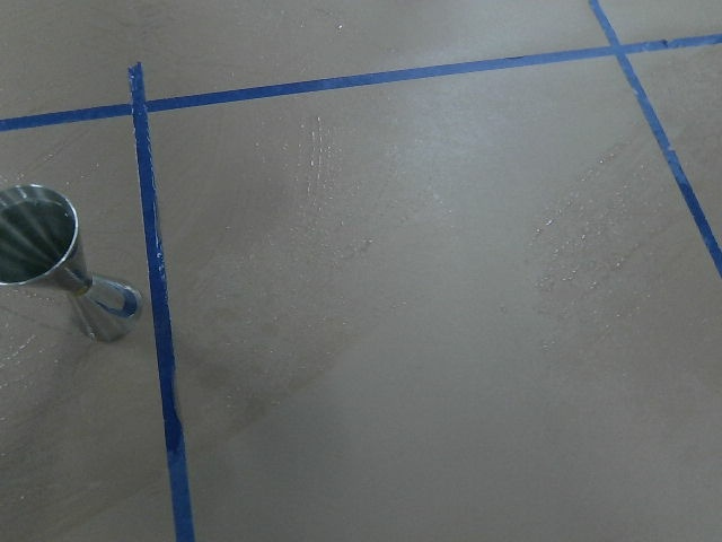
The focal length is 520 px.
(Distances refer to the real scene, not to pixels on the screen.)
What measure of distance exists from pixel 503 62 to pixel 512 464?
1.040 ft

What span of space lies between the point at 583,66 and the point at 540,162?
11.0cm

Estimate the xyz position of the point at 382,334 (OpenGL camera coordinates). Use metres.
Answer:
(0.014, -0.040, -0.348)

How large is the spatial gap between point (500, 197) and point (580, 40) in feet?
0.595

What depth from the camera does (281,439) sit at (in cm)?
31.9

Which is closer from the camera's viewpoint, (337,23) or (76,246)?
(76,246)

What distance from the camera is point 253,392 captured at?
0.327m

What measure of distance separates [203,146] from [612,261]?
0.310 meters

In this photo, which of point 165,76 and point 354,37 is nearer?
point 165,76

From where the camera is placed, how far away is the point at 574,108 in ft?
1.408

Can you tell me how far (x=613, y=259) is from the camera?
0.385m

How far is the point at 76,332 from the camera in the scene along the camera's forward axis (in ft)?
1.078

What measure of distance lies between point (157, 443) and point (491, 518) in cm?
20.5

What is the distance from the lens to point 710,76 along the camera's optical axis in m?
0.457

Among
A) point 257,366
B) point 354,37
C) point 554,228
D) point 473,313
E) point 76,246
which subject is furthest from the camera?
point 354,37

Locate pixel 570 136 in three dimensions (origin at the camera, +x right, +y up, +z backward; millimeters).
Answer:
(167, 110, -419)

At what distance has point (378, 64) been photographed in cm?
42.4

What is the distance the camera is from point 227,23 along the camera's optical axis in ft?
1.392

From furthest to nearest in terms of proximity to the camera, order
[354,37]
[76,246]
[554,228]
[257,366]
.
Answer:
[354,37]
[554,228]
[257,366]
[76,246]

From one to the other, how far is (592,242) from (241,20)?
327 mm

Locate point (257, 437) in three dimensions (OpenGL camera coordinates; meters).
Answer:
(-0.063, -0.099, -0.318)

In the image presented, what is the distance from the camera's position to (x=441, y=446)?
0.327 metres

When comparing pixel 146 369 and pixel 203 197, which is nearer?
pixel 146 369
